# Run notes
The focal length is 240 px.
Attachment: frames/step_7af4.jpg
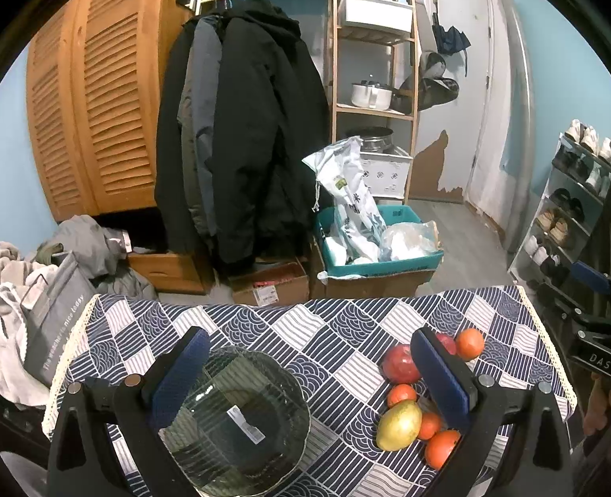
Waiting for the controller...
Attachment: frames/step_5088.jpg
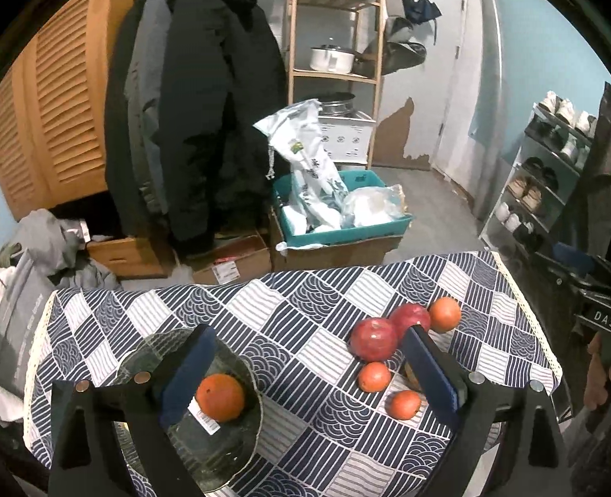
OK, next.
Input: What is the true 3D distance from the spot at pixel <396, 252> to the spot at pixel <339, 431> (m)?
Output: 0.942 metres
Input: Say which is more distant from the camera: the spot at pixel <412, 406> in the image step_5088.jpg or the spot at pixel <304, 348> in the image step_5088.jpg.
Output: the spot at pixel <304, 348> in the image step_5088.jpg
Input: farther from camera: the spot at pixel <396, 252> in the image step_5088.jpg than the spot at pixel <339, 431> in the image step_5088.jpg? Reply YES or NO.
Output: YES
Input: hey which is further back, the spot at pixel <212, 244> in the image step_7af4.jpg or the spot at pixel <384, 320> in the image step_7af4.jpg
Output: the spot at pixel <212, 244> in the image step_7af4.jpg
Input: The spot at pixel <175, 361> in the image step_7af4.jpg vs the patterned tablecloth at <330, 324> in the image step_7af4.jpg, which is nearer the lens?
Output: the spot at pixel <175, 361> in the image step_7af4.jpg
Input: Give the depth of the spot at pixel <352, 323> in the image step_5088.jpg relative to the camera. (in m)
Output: 0.392 metres
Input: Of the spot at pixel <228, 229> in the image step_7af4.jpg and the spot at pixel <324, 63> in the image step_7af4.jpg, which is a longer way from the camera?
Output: the spot at pixel <324, 63> in the image step_7af4.jpg
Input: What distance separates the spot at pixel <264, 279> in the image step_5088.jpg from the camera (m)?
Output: 0.424 metres
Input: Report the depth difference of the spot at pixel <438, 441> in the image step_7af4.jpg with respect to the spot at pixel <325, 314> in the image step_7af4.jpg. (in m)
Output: -0.223 metres
